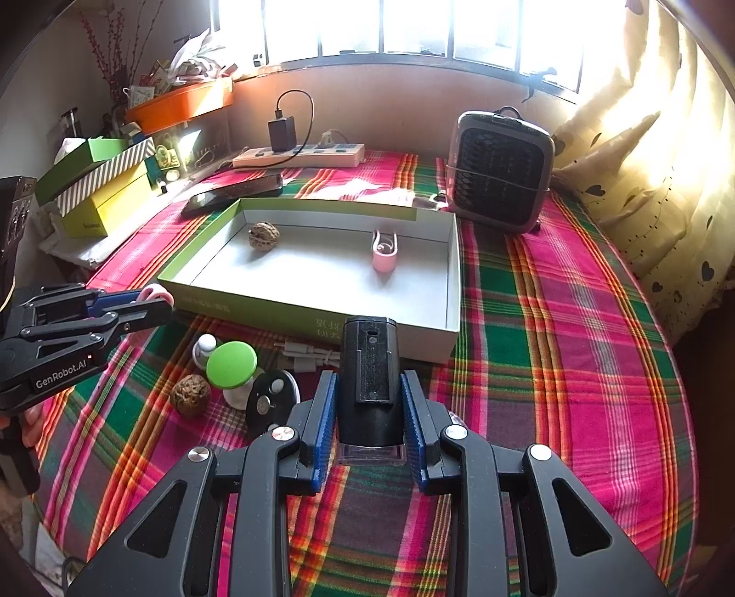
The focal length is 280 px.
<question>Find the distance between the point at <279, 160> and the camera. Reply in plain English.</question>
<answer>From the viewpoint of this photo, the point at <279, 160> is 0.448 m away.</answer>
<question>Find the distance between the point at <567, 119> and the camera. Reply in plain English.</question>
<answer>From the viewpoint of this photo, the point at <567, 119> is 0.331 m away.</answer>
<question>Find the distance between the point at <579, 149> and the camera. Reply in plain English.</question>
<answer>From the viewpoint of this photo, the point at <579, 149> is 0.346 m away.</answer>
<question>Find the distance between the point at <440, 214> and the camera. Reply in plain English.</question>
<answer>From the viewpoint of this photo, the point at <440, 214> is 0.253 m away.</answer>
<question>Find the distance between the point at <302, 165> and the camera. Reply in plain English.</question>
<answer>From the viewpoint of this photo, the point at <302, 165> is 0.450 m away.</answer>
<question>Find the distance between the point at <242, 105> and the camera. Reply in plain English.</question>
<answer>From the viewpoint of this photo, the point at <242, 105> is 0.524 m away.</answer>
